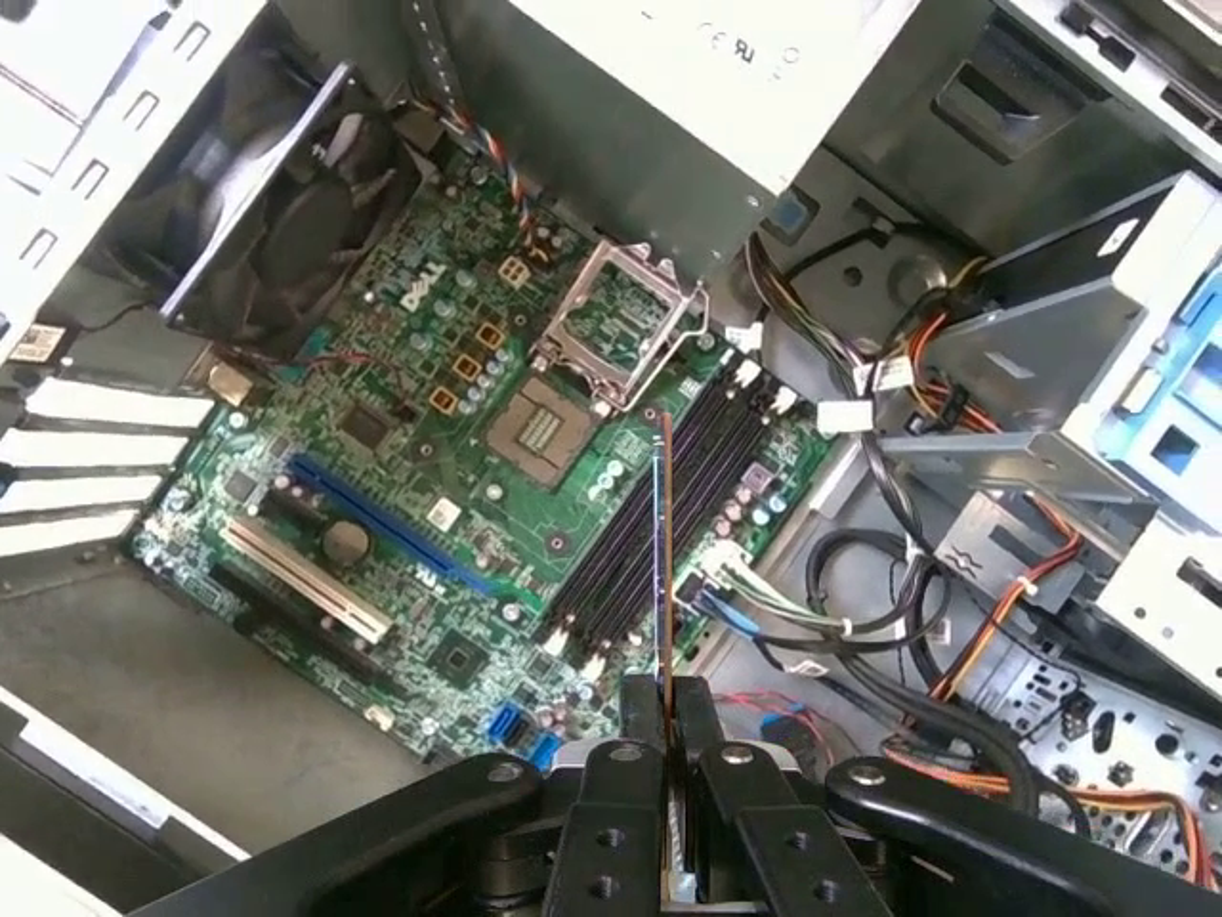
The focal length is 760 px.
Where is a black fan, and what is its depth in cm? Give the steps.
Position in the image: (287, 172)
Edges: (178, 321), (354, 78)
Apparent size = √((354 − 178)² + (321 − 78)²) = 300 px
Real size ≈ 8.5 cm
Distance = focal length × real size / apparent size = 760 × 8.5 / 300 = 21.5 cm
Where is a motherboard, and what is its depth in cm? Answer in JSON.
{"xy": [413, 511], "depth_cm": 35.3}
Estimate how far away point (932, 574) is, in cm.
35.0
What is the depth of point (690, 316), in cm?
33.8
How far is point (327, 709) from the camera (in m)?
0.346
